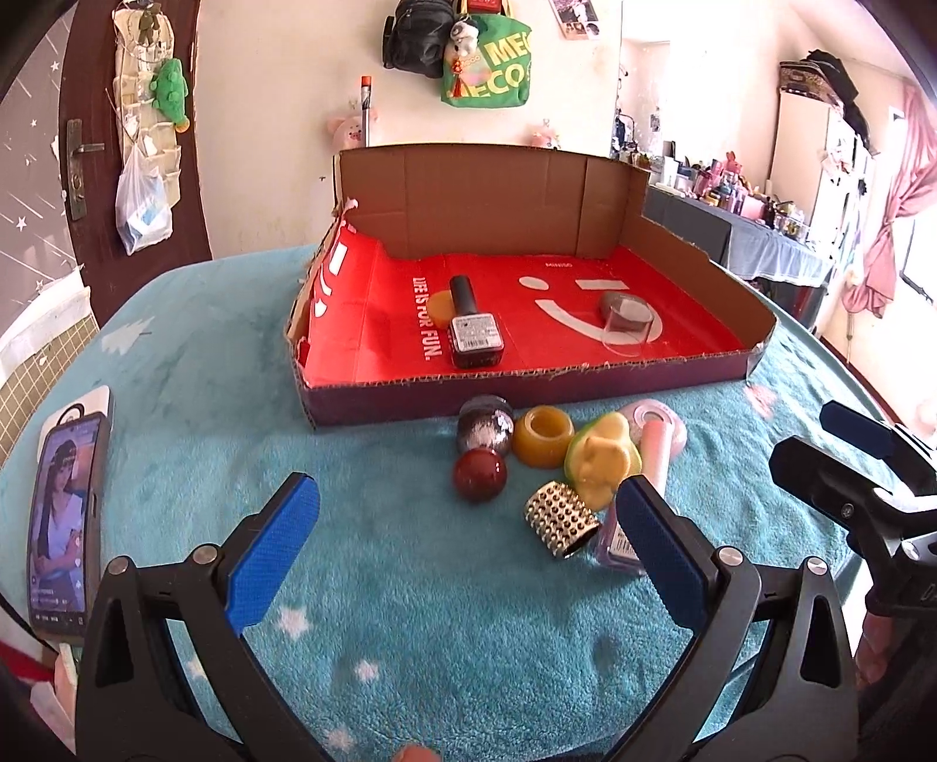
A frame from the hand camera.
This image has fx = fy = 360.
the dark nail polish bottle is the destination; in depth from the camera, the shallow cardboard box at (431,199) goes closer
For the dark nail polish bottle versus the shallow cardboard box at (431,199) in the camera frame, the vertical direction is down.
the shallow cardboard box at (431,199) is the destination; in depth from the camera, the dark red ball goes farther
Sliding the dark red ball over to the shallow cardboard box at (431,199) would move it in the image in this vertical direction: up.
